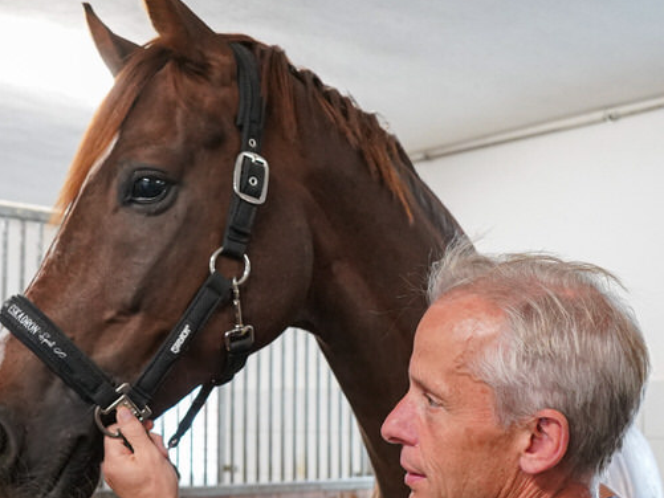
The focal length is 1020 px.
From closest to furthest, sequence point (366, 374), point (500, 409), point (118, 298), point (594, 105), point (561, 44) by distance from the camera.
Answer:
point (500, 409) < point (118, 298) < point (366, 374) < point (561, 44) < point (594, 105)

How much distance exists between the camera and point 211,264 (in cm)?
136

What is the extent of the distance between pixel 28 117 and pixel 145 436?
12.9 ft

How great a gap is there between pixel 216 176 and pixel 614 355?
65 centimetres

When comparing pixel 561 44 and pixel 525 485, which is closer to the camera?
pixel 525 485

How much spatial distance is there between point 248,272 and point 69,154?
434 cm

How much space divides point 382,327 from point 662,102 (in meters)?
3.41

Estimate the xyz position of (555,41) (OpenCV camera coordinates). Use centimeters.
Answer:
(81, -76, 392)

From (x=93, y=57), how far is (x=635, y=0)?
6.53 feet

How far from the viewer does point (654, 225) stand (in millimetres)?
4601

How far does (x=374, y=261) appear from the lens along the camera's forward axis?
1.54 meters

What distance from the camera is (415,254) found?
1.56 meters

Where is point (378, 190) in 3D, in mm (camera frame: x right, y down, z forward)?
(67, -87, 1551)

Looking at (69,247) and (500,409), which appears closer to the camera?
(500,409)

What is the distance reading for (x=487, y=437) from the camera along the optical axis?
912mm

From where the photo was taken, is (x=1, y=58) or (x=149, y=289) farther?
(x=1, y=58)

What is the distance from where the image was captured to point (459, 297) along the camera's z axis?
964 mm

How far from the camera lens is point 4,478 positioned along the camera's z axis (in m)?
1.21

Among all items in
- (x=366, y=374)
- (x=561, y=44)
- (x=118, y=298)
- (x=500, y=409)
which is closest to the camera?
(x=500, y=409)

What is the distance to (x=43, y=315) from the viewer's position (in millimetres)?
1255

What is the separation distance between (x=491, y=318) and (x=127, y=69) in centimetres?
73

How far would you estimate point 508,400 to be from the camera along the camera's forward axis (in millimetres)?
900

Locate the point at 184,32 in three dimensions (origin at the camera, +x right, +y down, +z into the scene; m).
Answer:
(-0.21, -0.30, 1.43)
